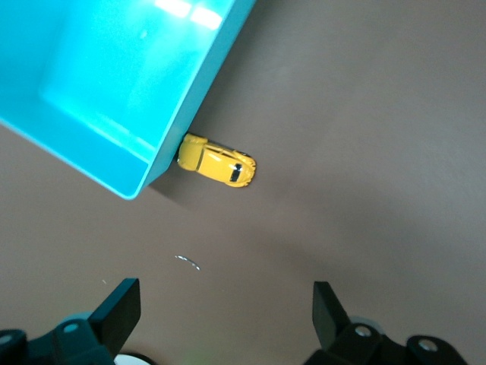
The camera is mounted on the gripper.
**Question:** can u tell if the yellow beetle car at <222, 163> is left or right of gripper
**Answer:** left

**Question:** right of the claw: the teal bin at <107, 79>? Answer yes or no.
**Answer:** no

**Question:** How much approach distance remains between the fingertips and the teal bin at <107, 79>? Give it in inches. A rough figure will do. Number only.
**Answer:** 10

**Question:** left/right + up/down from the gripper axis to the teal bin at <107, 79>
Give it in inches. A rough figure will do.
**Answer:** left: 7 / up: 7

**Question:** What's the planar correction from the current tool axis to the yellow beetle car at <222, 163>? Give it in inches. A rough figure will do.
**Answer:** left: 1 / up: 3

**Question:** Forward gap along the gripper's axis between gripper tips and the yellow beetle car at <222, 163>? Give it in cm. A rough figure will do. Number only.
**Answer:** 24

